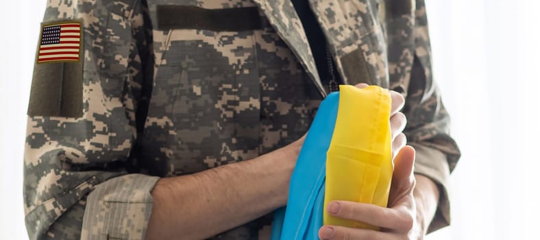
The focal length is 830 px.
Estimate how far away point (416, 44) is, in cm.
167.8
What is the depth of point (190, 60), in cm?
136.7
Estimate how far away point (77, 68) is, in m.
1.294
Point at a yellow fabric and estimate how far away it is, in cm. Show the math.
Pixel: (360, 151)
Opposite edges: (350, 226), (368, 86)
Apparent span = √((368 - 350)² + (226 - 86)²) = 141 px
True span ≈ 20.0 cm
Depth = focal length · true span / apparent span = 830 · 20.0 / 141 = 117.7 cm
